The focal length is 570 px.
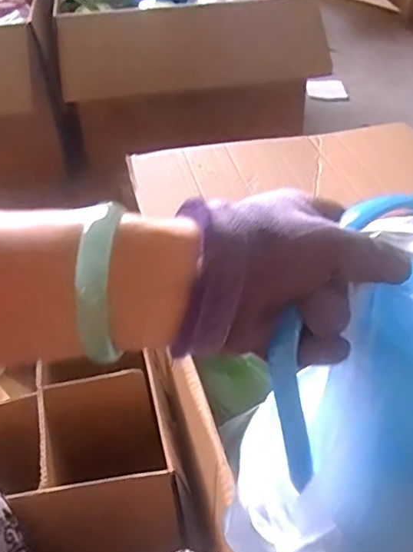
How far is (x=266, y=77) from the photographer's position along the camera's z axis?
1415 millimetres

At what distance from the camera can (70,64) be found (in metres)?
1.290

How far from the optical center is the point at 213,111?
1.448 meters

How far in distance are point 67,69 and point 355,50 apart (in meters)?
0.938

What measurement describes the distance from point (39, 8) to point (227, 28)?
42.0 centimetres

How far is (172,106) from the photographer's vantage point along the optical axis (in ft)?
4.602

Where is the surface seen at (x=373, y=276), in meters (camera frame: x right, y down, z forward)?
(0.081, 0.000, 0.279)

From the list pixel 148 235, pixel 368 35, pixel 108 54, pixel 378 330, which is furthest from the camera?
pixel 368 35

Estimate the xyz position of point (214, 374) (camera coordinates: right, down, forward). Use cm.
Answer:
(1.0, 11.6, 67.1)

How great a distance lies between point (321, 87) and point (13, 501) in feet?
5.073

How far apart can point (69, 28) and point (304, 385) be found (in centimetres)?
126.5

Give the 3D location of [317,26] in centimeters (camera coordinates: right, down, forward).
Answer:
(25.8, -57.7, 137.2)

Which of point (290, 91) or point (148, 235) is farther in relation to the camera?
point (290, 91)

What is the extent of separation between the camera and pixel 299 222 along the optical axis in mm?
245

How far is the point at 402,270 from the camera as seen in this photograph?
11.21 inches

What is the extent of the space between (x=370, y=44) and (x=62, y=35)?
3.160 feet

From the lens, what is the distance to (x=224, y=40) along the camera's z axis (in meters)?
1.360

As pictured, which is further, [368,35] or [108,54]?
[368,35]

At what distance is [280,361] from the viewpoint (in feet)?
0.938

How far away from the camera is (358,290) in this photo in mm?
280

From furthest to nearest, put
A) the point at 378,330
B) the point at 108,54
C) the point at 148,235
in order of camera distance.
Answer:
1. the point at 108,54
2. the point at 378,330
3. the point at 148,235

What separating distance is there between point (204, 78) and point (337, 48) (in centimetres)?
60.5

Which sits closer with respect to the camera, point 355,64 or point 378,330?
point 378,330
